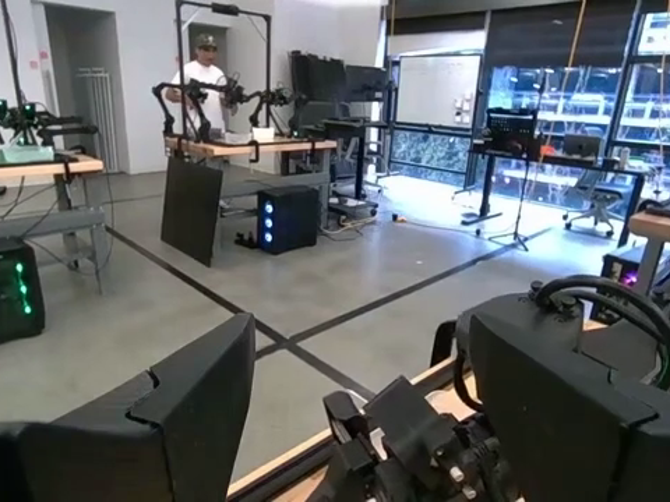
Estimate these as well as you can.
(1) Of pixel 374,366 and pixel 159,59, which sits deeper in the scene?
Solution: pixel 159,59
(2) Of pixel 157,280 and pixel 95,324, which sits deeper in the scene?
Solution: pixel 157,280
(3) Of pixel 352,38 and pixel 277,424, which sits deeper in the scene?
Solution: pixel 352,38
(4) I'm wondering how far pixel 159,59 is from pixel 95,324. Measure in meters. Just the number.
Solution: 3.41
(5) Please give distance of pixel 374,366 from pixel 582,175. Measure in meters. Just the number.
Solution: 3.14
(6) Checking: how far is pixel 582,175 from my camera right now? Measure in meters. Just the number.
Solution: 4.17
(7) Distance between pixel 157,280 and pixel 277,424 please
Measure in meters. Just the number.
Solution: 1.62
